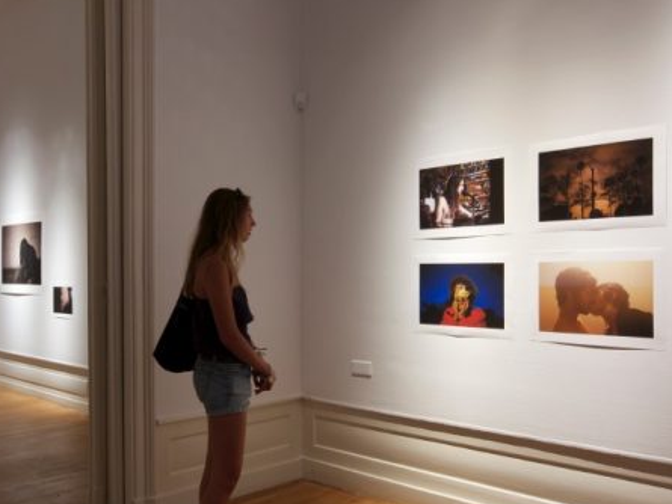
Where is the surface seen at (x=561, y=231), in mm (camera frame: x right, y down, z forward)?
(1458, -145, 5209)

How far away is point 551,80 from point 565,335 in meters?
1.69

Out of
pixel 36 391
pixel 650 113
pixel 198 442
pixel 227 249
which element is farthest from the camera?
pixel 36 391

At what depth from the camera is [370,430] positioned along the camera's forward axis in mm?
6253

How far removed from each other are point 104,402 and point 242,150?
7.39ft

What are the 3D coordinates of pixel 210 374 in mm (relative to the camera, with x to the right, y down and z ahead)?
(-664, 639, 3973)

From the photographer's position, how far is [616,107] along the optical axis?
495 cm

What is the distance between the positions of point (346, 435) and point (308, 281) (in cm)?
132

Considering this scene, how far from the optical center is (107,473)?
5.59m

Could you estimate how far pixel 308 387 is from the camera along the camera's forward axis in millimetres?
6706

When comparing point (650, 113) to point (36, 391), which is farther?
point (36, 391)

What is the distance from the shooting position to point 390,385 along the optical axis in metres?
6.13

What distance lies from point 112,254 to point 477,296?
2.65 meters

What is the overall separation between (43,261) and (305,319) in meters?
5.65

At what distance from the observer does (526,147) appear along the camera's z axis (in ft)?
17.5

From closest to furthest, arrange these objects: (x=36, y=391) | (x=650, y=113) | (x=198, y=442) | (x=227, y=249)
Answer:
(x=227, y=249), (x=650, y=113), (x=198, y=442), (x=36, y=391)

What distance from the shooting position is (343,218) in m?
6.43

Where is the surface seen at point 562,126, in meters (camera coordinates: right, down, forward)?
(1.47, -0.84, 5.18)

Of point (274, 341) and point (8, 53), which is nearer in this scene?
point (274, 341)

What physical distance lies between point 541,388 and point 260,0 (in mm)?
3753

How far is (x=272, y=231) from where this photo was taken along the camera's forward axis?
6.50 m

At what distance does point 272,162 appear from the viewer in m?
6.44

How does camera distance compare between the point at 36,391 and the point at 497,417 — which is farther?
the point at 36,391
